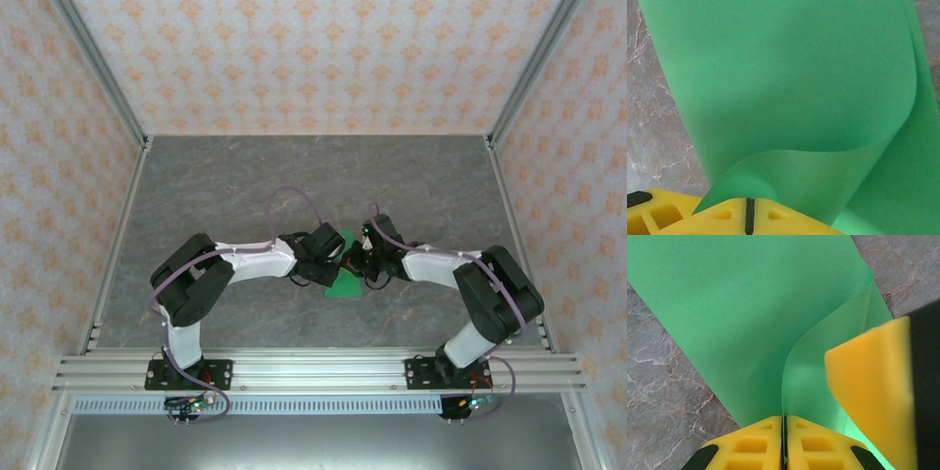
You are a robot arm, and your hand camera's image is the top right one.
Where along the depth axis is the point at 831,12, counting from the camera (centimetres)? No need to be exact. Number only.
8
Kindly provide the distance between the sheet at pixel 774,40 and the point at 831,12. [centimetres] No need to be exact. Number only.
2
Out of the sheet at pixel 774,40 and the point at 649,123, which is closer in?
sheet at pixel 774,40
